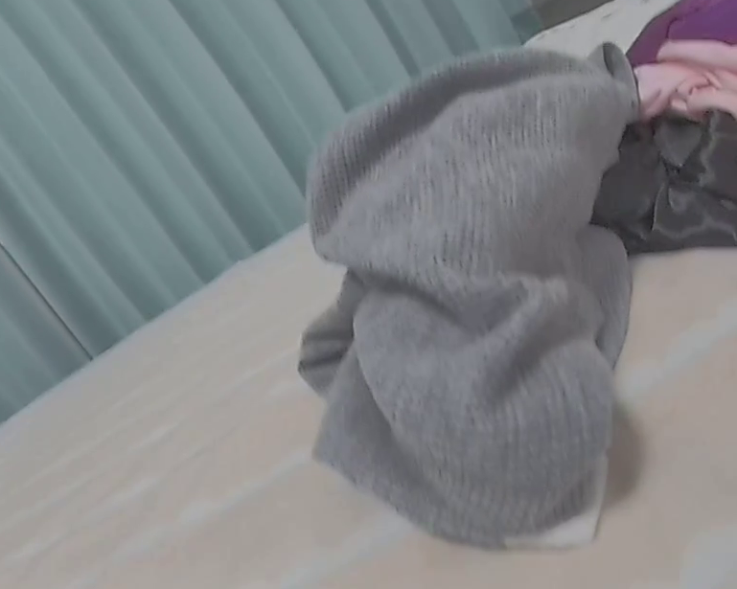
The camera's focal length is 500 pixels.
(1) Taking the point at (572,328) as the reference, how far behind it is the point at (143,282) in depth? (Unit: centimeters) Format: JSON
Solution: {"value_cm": 123.1}
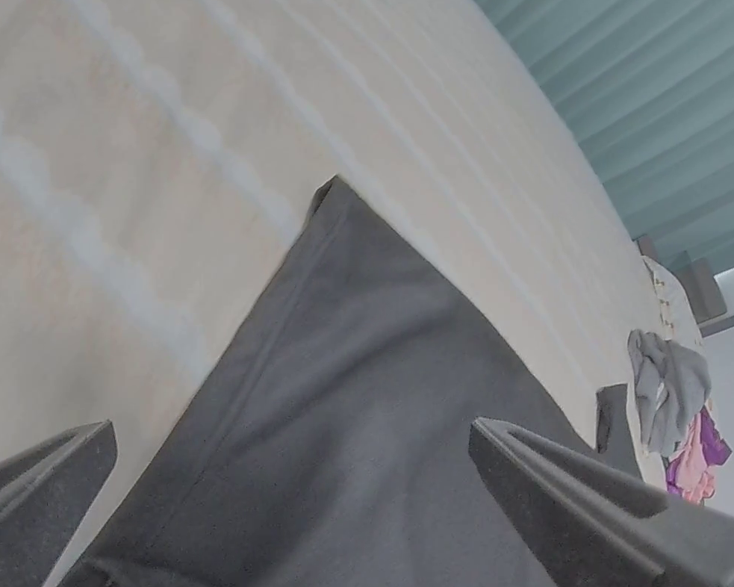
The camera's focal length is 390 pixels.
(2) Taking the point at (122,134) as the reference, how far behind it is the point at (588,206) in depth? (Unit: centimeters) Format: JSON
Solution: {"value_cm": 65.3}
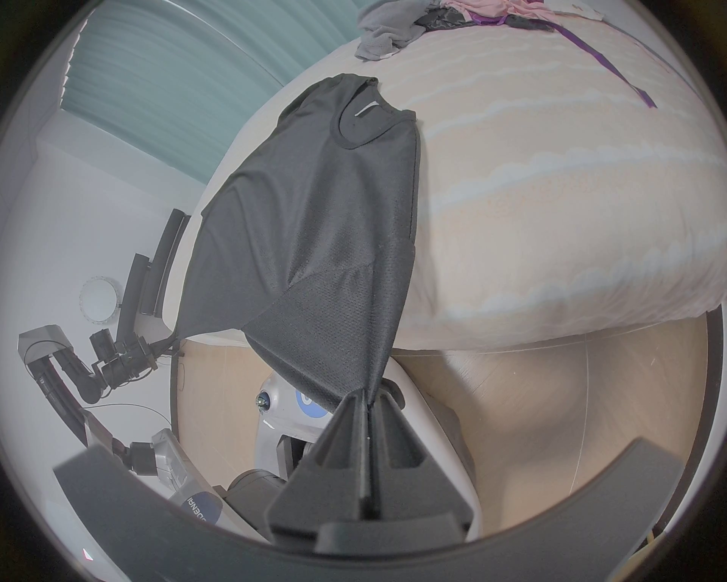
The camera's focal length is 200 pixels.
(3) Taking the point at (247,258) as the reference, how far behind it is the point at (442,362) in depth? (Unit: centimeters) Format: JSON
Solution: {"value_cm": 23.4}
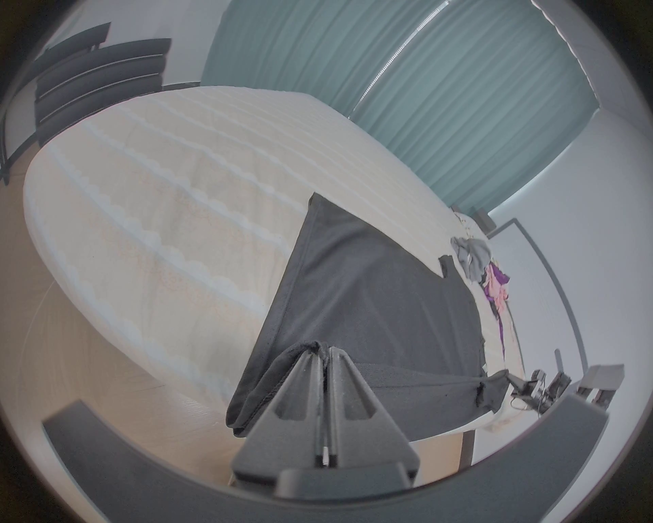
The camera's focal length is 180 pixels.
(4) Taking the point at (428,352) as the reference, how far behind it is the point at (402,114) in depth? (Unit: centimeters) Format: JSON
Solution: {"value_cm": 89.7}
